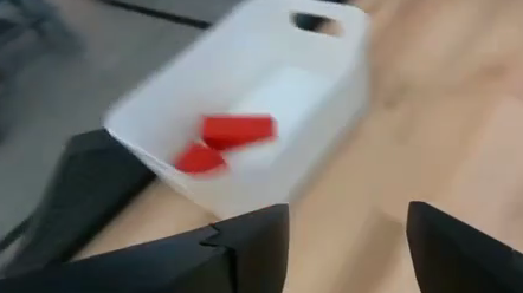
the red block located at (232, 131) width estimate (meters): 0.029
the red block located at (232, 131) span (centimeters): 6.5
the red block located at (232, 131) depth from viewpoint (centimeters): 34.5
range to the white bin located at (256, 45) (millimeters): 391
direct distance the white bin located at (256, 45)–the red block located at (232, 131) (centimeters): 10.3
